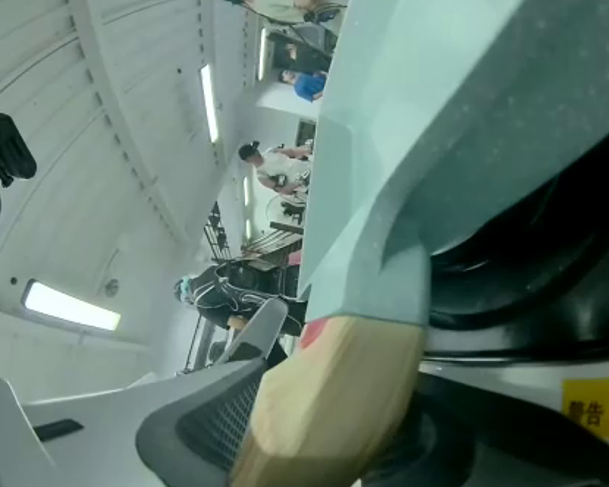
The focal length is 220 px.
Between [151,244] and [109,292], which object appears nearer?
[109,292]

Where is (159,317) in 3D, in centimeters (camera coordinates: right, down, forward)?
(-276.1, 139.9, 363.2)

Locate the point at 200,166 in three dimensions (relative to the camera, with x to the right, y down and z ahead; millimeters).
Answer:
(-2177, -1620, 4249)

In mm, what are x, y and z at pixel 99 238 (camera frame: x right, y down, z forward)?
(-2350, -70, 1989)

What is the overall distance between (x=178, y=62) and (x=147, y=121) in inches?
41.11

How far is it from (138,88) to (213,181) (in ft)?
9.979

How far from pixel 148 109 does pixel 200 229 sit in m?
2.518

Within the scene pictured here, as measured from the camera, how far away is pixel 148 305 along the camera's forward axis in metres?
3.308

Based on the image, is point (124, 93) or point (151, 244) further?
point (151, 244)

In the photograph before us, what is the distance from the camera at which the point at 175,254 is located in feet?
12.984

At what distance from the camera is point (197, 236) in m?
4.229

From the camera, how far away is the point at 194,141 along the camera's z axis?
12.082 feet

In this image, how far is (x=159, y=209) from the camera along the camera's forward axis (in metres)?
3.118

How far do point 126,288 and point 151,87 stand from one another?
274.5 cm

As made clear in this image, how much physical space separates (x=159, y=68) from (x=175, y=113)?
790 mm

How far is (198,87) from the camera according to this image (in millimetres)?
3180

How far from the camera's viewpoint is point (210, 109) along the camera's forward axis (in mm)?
3003

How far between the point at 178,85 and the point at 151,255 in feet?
8.866

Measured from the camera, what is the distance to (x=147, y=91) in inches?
82.28

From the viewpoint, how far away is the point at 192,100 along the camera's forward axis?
3173 millimetres
